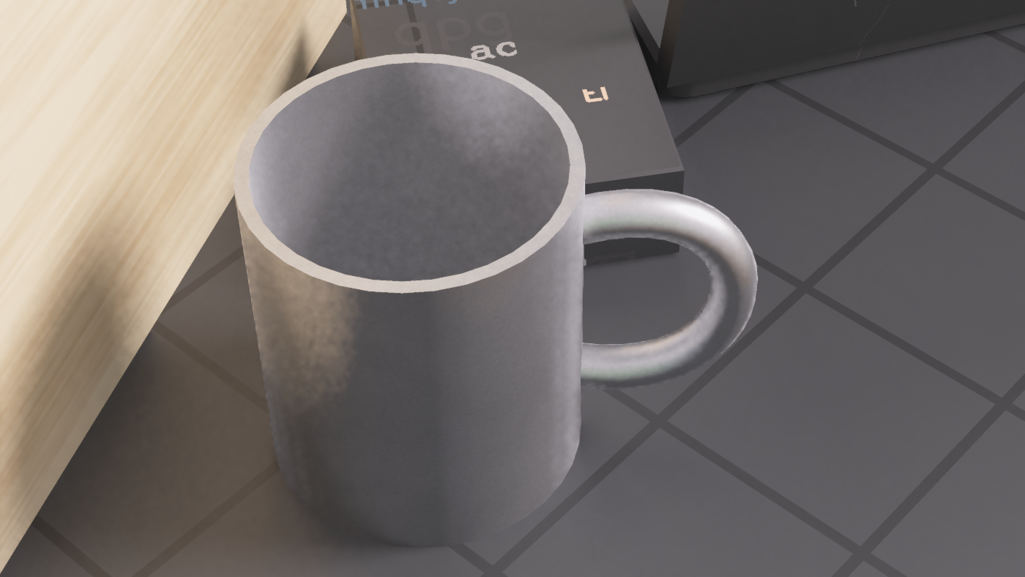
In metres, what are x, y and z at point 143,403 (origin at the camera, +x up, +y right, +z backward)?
(-0.026, -0.085, -0.461)

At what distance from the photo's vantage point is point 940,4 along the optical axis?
1.732ft

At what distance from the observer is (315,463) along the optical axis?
42.3cm

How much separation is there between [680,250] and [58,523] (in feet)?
0.53

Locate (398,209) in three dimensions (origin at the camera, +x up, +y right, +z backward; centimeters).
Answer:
(1.8, -2.6, -45.0)

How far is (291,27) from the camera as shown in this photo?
52.1 cm

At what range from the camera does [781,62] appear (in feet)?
1.74

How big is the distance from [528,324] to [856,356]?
108mm

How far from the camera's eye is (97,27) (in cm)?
41.5

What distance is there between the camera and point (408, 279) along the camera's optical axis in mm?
467

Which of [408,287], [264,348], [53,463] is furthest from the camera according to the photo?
[53,463]

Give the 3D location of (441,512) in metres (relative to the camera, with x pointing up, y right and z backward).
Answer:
(-0.047, -0.015, -0.423)

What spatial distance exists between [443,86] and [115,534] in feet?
0.40

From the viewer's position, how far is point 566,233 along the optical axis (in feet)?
1.28

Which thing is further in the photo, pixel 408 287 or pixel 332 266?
pixel 332 266

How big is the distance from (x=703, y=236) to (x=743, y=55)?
0.13m

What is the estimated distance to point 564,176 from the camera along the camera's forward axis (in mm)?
410

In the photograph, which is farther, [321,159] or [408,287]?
[321,159]

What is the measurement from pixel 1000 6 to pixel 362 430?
0.767ft

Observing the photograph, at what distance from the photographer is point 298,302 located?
1.266 feet

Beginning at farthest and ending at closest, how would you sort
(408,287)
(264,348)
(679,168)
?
(679,168), (264,348), (408,287)

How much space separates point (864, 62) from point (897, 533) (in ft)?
0.52

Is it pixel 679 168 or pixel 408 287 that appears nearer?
pixel 408 287
